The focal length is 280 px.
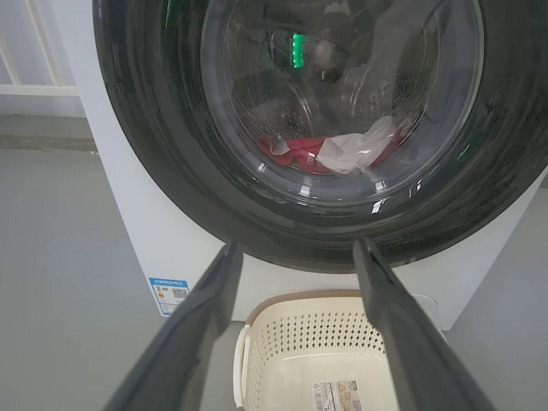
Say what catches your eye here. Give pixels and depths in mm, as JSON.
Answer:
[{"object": "clothes", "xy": [329, 154], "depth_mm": 414}, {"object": "washing machine door", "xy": [342, 108], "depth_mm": 392}]

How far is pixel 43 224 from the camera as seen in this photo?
0.851m

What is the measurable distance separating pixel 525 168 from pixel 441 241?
12.3 cm

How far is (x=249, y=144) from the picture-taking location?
38.9 centimetres

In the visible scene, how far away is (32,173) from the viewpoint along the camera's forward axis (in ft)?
3.588

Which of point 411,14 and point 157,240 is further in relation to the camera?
point 157,240

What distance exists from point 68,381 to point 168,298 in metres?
0.201

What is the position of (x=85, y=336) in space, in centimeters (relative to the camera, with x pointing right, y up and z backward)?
(-35.6, -24.9, -55.8)

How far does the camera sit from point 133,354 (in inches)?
20.63

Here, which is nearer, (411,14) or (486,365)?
(411,14)

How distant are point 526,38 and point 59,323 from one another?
0.839 m

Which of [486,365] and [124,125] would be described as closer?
[124,125]

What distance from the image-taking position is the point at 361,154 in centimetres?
40.5

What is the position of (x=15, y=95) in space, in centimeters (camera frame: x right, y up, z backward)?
(-108.9, 46.5, -122.4)

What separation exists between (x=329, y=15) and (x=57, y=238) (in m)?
0.863

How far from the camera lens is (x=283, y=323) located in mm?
481

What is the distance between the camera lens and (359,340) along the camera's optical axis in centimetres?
50.5

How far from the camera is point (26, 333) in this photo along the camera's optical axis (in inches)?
22.21
